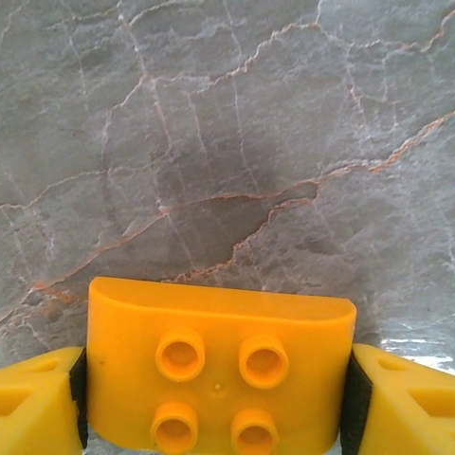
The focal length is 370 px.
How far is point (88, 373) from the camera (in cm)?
8.4
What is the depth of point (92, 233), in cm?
9.1
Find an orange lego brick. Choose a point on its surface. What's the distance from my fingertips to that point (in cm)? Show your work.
Where the fingertips would meet: pixel (215, 366), depth ≈ 9.4 cm
Orange lego brick: pixel (201, 370), depth ≈ 7.3 cm
Forward = object depth − fingertip depth = 7.3 − 9.4 = -2.1 cm
Right of the fingertips ≈ -0.3 cm
Down from the fingertips ≈ -0.7 cm
Total distance = √(forward² + right² + down²) = √((-2.1)² + (-0.3)² + (-0.7)²) = 2.2 cm
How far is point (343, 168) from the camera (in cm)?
8.8
